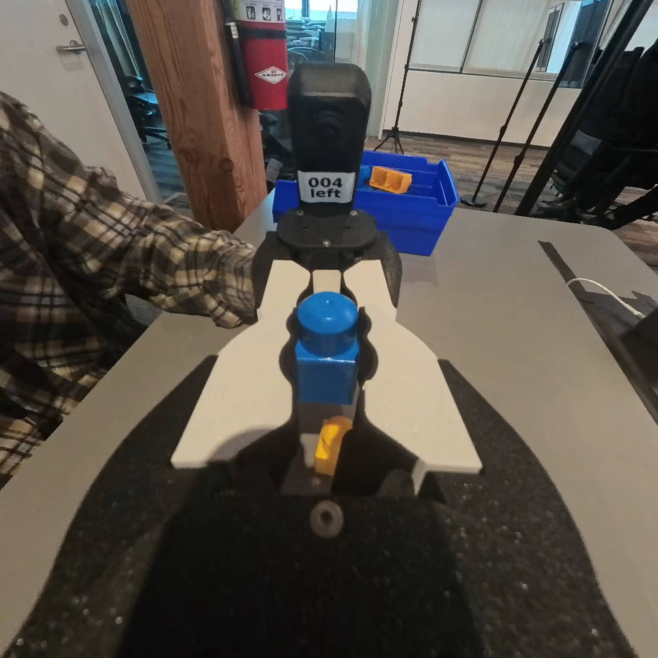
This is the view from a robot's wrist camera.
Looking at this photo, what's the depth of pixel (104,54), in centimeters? Around 158 centimeters.
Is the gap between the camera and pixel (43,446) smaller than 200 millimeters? no
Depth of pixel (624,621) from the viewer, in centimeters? Close to 19 centimeters.
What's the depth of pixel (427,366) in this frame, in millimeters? About 91 millimeters from the camera.
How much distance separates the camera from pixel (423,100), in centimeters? I'd say 399 centimeters.
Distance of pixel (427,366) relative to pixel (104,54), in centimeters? Roughly 255 centimeters.
